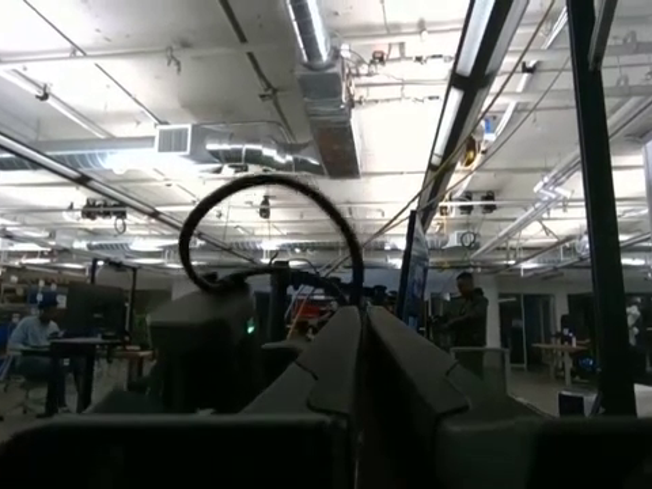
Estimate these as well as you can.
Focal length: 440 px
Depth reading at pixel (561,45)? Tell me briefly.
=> The image puts pixel (561,45) at a depth of 2.77 m.
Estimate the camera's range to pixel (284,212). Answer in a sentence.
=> Seen from the camera, pixel (284,212) lies at a depth of 5.51 m.
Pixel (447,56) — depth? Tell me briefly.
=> Pixel (447,56) has a depth from the camera of 2.94 m.
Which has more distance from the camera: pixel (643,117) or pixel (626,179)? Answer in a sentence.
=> Given pixel (626,179) and pixel (643,117), the farther one from the lens is pixel (626,179).
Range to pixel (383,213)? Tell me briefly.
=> The image puts pixel (383,213) at a depth of 5.42 m.
